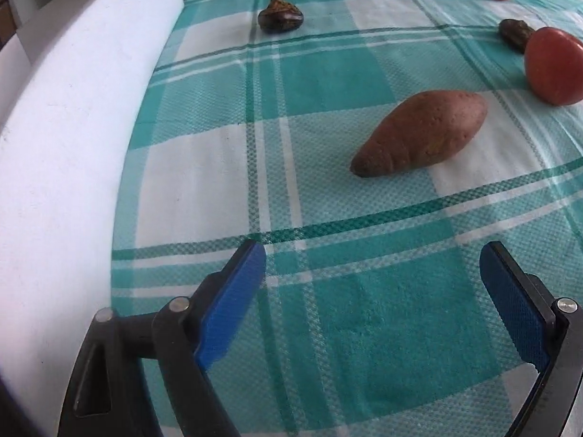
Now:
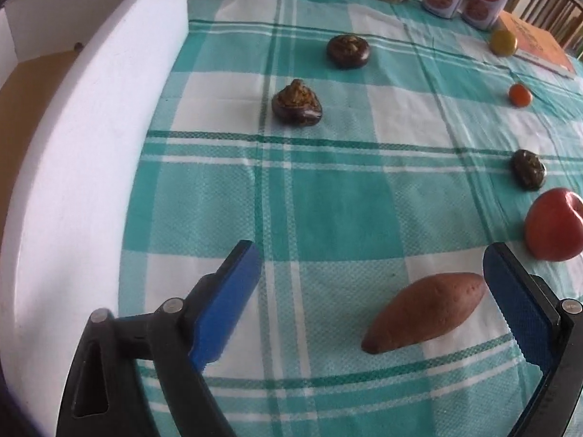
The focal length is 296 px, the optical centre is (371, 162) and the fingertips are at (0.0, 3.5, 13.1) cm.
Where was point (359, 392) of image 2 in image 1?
[363, 241]
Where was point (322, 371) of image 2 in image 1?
[314, 217]
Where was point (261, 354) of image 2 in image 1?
[247, 208]
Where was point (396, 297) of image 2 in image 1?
[385, 119]
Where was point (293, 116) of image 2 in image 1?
[275, 20]
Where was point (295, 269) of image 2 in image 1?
[284, 123]
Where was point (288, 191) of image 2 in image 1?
[276, 72]
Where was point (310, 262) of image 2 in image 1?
[299, 115]
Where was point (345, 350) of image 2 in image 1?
[340, 192]
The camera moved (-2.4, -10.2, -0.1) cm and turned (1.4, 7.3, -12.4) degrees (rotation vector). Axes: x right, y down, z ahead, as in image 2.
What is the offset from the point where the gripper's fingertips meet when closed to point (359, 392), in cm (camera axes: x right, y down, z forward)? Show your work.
Same point in image 1: (363, 241)
Lens distortion: too large to triangulate
Estimated depth ≈ 14.0 cm
Right of the camera ≈ -0.7 cm
Down from the camera ≈ 14.0 cm
From the fingertips = (right, down, depth) - fingertips = (-0.7, 14.0, 14.0) - (0.0, 3.5, 13.1) = (-0.7, 10.5, 0.9) cm
Between the fingers? no
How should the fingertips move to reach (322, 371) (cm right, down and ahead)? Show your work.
Same point in image 1: (314, 217)
Lens distortion: too large to triangulate
Estimated depth ≈ 14.3 cm
Right of the camera ≈ -2.9 cm
Down from the camera ≈ 12.5 cm
From the fingertips = (right, down, depth) - fingertips = (-2.9, 12.5, 14.3) - (0.0, 3.5, 13.1) = (-2.9, 9.0, 1.2) cm
Between the fingers? no
